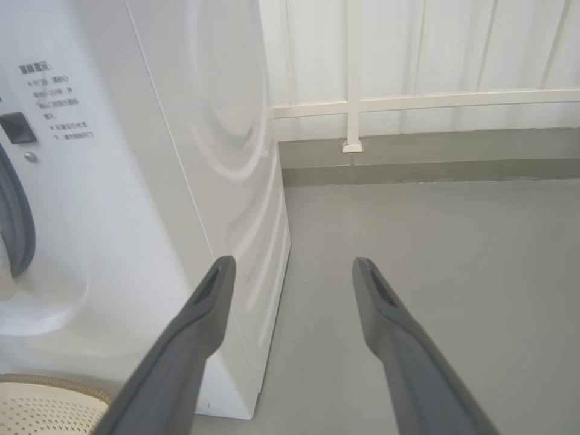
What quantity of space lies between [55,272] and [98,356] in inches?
5.19

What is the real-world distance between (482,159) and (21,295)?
1.141m

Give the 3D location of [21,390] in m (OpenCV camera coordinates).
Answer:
(-0.409, 0.262, 0.409)

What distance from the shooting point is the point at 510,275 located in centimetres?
62.3

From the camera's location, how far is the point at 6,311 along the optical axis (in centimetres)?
36.4

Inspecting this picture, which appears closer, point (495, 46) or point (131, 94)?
point (131, 94)

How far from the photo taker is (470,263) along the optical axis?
67.3 centimetres

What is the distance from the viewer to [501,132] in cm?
109.7

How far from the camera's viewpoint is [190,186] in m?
0.268

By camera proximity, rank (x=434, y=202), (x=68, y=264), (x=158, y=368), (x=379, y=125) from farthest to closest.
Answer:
(x=379, y=125)
(x=434, y=202)
(x=68, y=264)
(x=158, y=368)

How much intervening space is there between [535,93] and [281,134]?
0.851 m

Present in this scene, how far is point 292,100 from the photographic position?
3.586 ft

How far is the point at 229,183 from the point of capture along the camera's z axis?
365 millimetres

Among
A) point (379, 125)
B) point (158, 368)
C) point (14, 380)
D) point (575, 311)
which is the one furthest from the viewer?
point (379, 125)

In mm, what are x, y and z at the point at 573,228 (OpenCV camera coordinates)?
(703, 25, 722)

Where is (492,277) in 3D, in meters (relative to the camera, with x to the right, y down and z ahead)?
(0.432, 0.129, 0.625)

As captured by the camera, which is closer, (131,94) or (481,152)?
(131,94)

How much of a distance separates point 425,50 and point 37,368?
1231 mm

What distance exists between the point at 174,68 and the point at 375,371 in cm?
50.6

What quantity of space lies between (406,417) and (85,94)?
218mm

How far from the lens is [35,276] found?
1.047ft

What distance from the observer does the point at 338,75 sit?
1028 millimetres

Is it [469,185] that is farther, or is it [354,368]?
[469,185]
